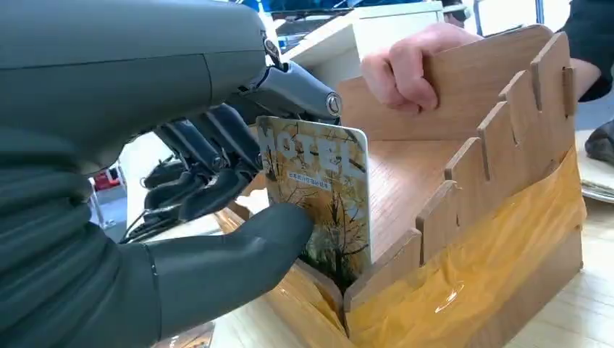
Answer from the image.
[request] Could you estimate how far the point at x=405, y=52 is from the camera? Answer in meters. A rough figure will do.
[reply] About 0.14m
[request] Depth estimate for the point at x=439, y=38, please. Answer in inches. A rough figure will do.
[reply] About 5in
